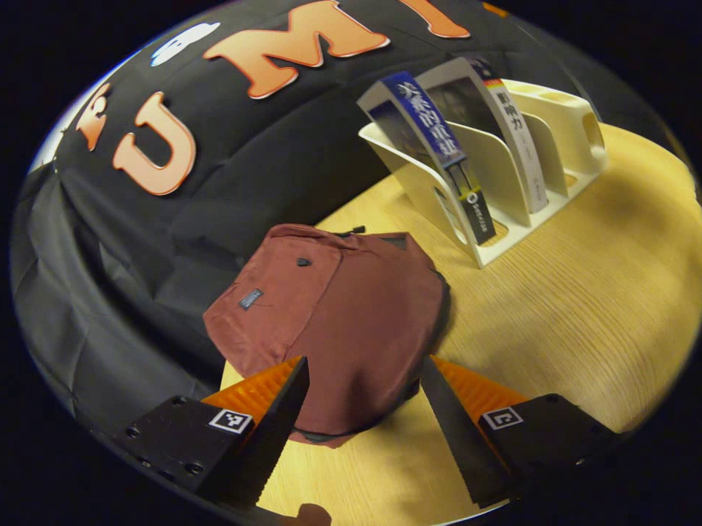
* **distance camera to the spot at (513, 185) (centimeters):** 20
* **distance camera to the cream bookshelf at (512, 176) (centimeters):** 19
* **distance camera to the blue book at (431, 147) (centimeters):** 19
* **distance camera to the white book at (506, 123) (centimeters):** 16
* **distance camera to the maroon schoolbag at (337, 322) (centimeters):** 26
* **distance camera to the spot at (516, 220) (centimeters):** 25
